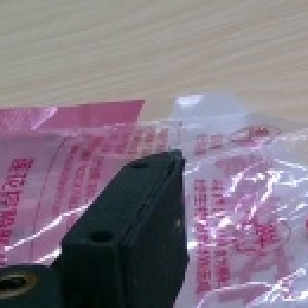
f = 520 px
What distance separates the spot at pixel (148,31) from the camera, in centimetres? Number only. 30.3
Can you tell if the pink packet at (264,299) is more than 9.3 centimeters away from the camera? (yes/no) yes
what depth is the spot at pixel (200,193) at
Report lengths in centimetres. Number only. 17.8
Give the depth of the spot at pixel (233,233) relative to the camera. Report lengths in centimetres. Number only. 17.0
